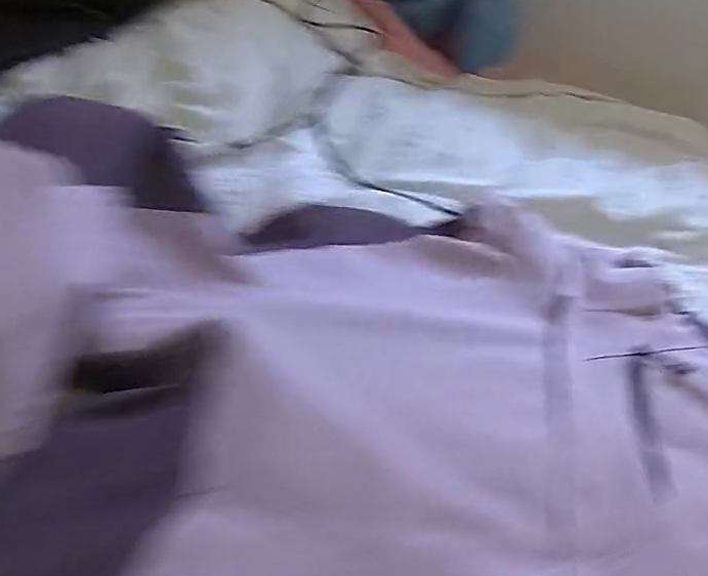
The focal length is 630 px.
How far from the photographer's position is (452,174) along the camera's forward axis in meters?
0.693

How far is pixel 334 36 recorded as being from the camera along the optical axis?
80.0 centimetres

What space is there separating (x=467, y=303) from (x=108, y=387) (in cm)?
23.7

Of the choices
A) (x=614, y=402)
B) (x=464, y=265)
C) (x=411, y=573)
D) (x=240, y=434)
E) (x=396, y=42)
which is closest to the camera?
(x=411, y=573)

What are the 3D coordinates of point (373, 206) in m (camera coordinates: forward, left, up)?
(0.614, -0.017, 0.080)

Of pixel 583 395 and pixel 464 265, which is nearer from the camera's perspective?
pixel 583 395

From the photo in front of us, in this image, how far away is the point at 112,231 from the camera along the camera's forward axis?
1.191 ft

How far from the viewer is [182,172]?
42.8 centimetres

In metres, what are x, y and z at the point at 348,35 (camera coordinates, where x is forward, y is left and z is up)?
(0.819, 0.017, 0.349)

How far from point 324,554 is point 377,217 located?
0.982 feet

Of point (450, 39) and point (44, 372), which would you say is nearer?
point (44, 372)

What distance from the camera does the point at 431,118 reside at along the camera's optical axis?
2.511ft

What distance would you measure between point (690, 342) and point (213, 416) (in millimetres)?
358

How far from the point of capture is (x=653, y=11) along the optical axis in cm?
93.3

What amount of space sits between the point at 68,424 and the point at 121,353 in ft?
0.163

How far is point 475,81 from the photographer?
0.927 metres

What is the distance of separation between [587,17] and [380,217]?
72.4 centimetres

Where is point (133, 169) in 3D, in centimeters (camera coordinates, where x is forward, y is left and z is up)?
(39.8, 14.5, 8.4)

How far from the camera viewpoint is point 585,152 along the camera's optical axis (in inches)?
31.52

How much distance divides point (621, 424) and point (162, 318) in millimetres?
276

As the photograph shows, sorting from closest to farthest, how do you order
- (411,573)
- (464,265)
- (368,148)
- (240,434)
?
(411,573) → (240,434) → (464,265) → (368,148)

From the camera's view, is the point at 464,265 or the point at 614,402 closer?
the point at 614,402

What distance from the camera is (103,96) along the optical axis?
0.624m
